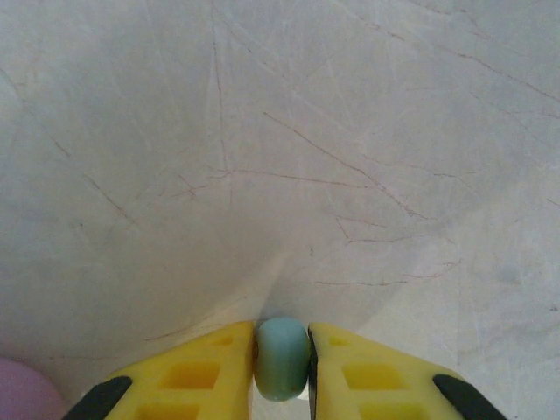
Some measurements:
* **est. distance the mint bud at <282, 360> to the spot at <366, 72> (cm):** 7.6
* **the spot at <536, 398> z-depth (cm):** 14.9
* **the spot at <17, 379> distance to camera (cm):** 7.0
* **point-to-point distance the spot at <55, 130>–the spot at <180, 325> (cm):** 5.3
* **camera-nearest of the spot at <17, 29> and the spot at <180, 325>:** spot at <17, 29>
